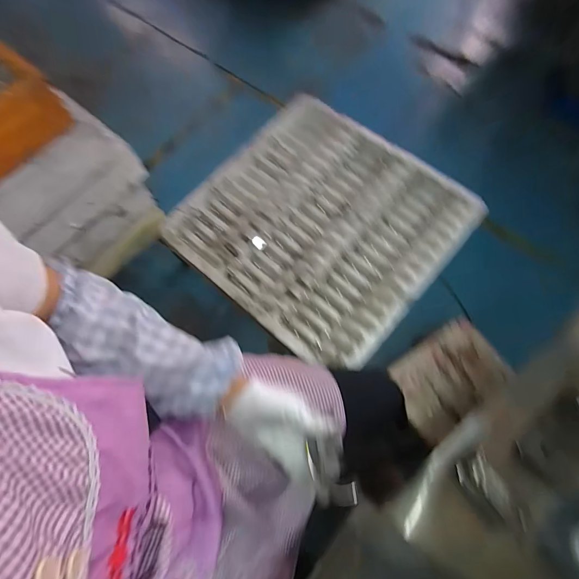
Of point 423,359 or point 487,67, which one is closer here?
point 423,359

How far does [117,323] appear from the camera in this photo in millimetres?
391

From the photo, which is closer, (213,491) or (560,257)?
(213,491)

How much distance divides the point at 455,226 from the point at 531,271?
68.1 cm

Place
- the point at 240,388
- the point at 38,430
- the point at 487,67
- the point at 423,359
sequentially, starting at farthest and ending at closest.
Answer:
the point at 487,67 > the point at 423,359 > the point at 240,388 > the point at 38,430

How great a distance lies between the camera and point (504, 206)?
4.200 feet

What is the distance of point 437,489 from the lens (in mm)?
416

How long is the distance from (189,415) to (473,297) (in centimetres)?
125.7

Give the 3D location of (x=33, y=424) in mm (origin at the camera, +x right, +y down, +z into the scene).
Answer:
(-162, 85, 220)

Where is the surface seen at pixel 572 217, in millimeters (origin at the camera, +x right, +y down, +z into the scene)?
(965, -246, 1185)

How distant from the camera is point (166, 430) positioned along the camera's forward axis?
0.399 meters

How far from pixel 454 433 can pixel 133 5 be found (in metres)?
2.878

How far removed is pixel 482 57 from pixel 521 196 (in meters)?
1.491

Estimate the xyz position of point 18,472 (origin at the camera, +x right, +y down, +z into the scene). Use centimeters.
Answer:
(-15.8, 10.7, 20.3)

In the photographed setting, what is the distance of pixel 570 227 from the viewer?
119.5cm

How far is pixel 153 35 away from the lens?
6.871 feet

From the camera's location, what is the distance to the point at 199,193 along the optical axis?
85.8 cm

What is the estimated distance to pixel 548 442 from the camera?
40.7 centimetres

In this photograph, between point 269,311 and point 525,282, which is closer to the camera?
point 269,311

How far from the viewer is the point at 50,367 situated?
0.250 m

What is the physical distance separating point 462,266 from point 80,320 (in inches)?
53.11

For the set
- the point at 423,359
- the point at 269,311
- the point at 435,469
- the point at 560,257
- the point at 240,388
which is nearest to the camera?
the point at 240,388

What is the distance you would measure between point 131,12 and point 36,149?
7.668 feet
